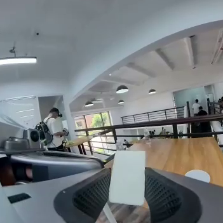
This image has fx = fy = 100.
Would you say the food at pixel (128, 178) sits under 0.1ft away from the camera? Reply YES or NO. NO
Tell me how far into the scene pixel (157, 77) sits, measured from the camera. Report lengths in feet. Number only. 18.6
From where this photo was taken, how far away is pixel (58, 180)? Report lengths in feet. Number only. 0.2
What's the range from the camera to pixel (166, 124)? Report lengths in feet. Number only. 3.9
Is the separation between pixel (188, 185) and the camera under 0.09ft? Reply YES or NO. NO
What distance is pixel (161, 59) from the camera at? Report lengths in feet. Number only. 13.0
